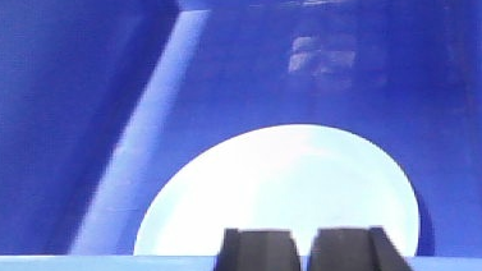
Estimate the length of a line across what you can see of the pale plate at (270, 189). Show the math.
True size ~ 17.7 cm
Edges: (161, 189), (413, 189)
Size in the image = 413 - 161 = 252 px
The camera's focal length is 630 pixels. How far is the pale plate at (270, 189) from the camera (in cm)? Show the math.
Distance from the camera = focal length * true size / size in the image = 630 * 17.7 / 252 = 44.2 cm
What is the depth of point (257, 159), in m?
0.472
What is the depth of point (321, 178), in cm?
44.9
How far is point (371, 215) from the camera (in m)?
0.414
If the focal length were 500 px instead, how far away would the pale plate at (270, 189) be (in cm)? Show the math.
Distance from the camera = focal length * true size / size in the image = 500 * 17.7 / 252 = 35.1 cm
